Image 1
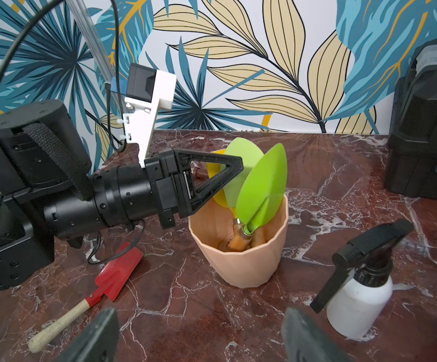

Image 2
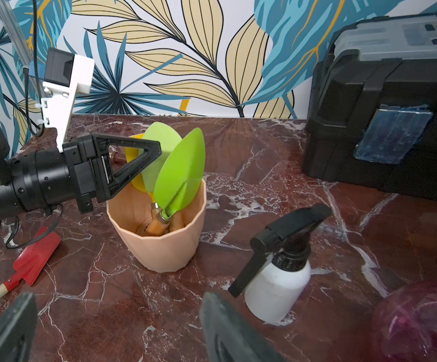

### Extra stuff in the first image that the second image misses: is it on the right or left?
left

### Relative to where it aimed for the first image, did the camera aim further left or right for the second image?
right

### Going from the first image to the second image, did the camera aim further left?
no

